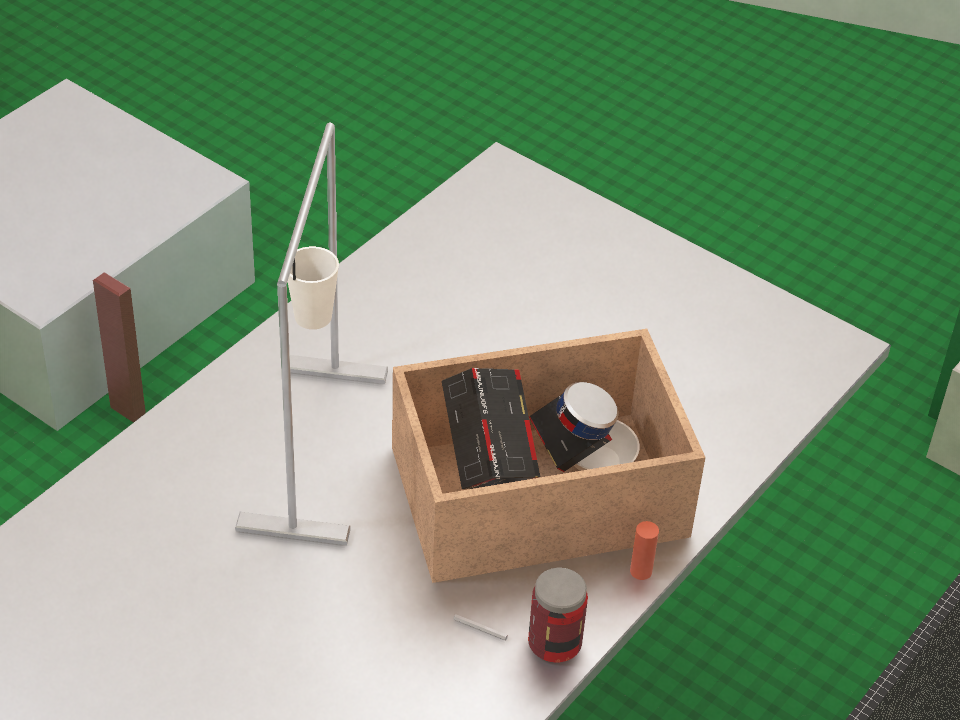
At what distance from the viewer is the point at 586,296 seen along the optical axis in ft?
10.09

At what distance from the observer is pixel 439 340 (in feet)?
9.81

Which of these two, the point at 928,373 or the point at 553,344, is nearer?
the point at 553,344

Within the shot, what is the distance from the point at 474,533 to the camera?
2.59m

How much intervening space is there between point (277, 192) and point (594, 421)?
80.02 inches

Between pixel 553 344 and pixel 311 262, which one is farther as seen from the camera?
pixel 553 344

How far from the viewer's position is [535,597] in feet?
8.21

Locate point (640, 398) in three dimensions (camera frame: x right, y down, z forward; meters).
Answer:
(0.238, 0.057, 2.823)

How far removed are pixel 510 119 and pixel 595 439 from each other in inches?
86.76

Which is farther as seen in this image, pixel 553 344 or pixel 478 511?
pixel 553 344

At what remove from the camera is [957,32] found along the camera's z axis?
506.4cm

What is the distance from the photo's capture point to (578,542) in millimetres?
2666

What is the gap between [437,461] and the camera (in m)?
2.80

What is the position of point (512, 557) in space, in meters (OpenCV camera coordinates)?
(0.045, 0.275, 2.652)

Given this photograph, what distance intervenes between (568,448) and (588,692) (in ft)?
3.12

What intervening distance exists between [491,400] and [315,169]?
0.39 meters

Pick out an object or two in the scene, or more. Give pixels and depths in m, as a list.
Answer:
- can [587,411]: 2.683 m

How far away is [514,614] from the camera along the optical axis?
2.61 meters
